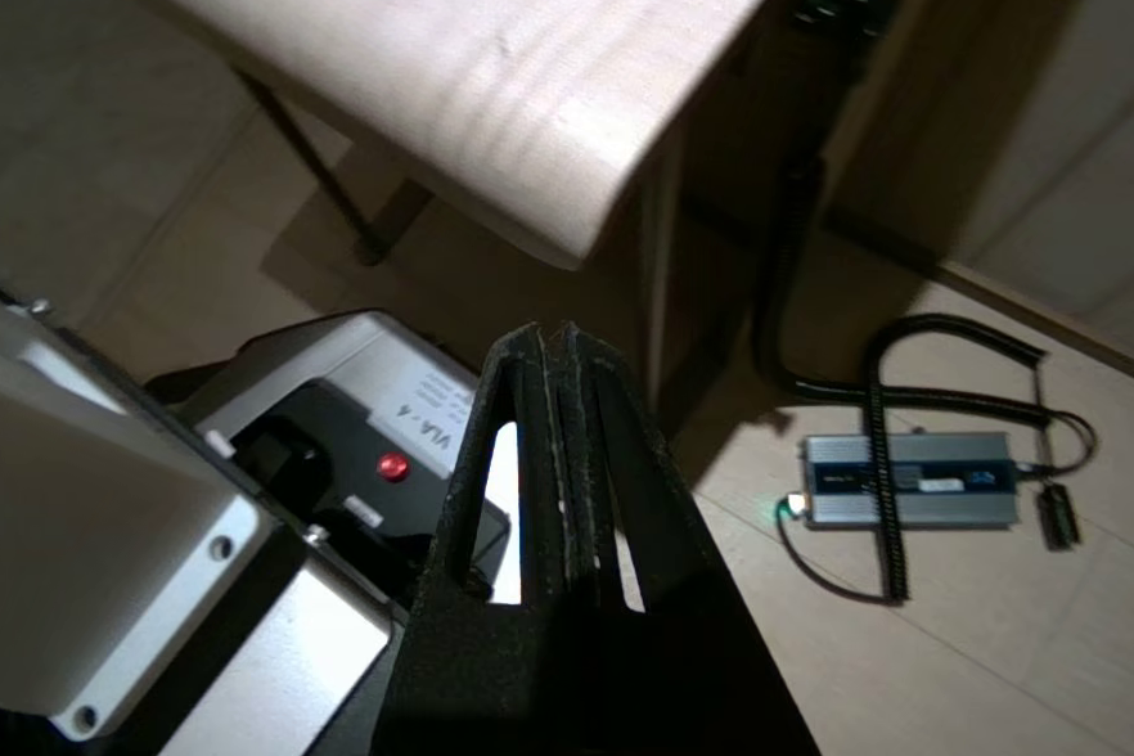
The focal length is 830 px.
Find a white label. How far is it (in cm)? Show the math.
Pixel: (422, 413)
Edges: (407, 448), (456, 382)
Apparent size = √((456 − 407)² + (448 − 382)²) = 82 px
Real size ≈ 8.6 cm
Depth = focal length × real size ÷ apparent size = 830 × 8.6 ÷ 82 = 87.0 cm
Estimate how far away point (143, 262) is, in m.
1.367
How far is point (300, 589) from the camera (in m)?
0.373
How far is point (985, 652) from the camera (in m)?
0.968
